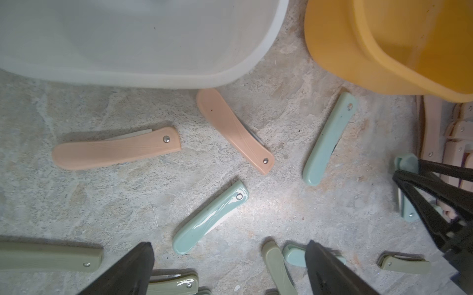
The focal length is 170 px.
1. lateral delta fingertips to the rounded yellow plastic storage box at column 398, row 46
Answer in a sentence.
It comes to 6.8 inches right.
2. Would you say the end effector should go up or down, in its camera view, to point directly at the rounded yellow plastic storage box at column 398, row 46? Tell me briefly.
Up, in the image.
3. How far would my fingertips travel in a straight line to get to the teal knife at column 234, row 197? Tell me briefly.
Close to 3.0 inches.
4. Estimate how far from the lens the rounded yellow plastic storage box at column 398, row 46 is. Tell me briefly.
Maybe 6.7 inches.
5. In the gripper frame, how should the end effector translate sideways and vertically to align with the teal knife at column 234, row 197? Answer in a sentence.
It's 0.1 inches right and 1.0 inches down.
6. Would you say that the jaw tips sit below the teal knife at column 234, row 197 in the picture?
Yes.
